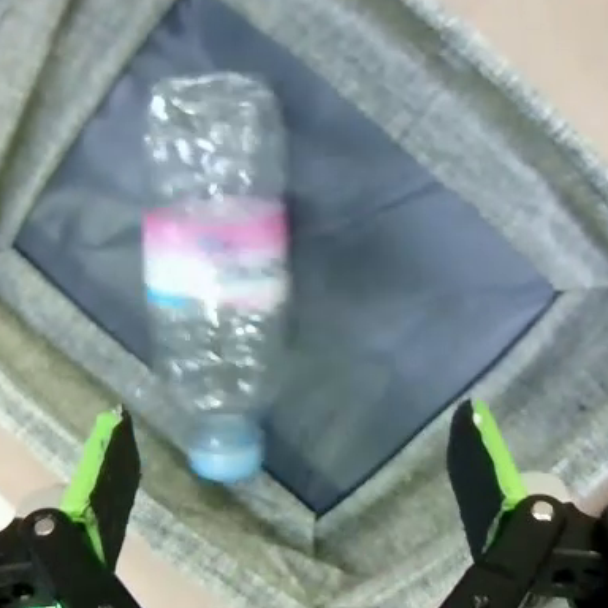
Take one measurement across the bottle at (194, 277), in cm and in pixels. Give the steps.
Actual size ~ 5.5 cm
Endpoints: (144, 277), (287, 277)
Apparent size = 287 - 144 = 143 px
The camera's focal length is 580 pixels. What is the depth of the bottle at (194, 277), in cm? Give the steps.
Depth = focal length * actual size / apparent size = 580 * 5.5 / 143 = 22.3 cm
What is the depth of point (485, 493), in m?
0.108
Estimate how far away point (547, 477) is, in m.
0.103
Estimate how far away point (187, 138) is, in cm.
20.3
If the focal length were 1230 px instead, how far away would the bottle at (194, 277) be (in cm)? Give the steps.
Depth = focal length * actual size / apparent size = 1230 * 5.5 / 143 = 47.3 cm
